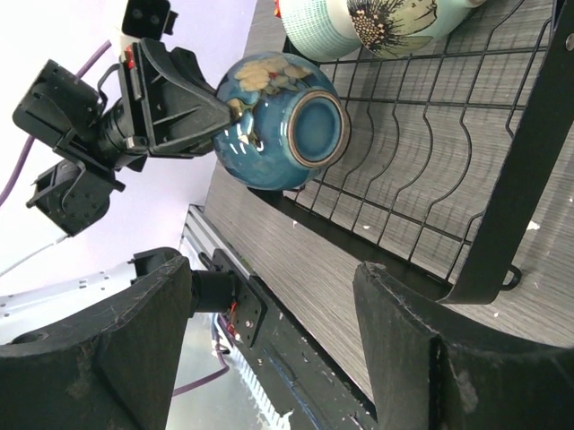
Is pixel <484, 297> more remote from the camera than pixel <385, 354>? Yes.
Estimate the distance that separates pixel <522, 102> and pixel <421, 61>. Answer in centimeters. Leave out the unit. 10.1
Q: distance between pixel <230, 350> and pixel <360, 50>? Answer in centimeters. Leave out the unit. 44.9
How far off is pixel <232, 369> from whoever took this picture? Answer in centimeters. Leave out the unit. 57.0
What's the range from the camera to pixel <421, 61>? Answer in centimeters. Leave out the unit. 33.2
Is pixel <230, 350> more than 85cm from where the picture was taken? No.
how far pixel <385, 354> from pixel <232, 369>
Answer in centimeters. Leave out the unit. 51.3
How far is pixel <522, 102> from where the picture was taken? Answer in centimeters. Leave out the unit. 25.9
